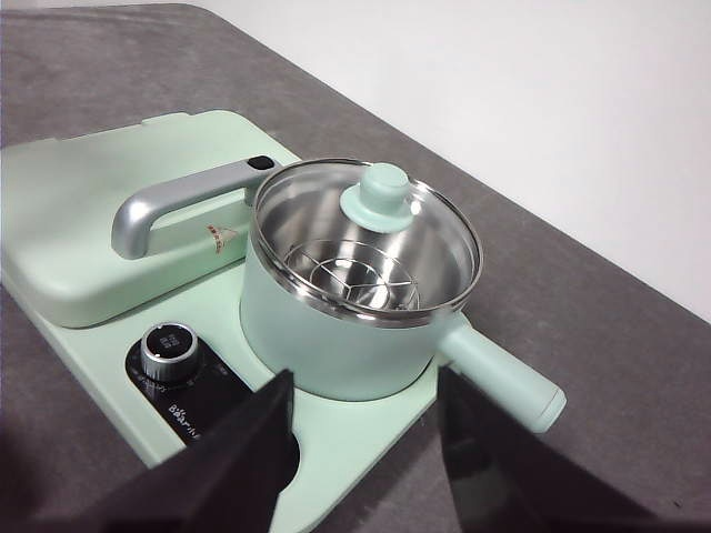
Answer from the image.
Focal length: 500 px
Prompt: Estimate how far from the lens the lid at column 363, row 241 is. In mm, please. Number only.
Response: 390

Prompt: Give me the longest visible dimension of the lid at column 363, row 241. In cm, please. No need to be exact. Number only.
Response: 15

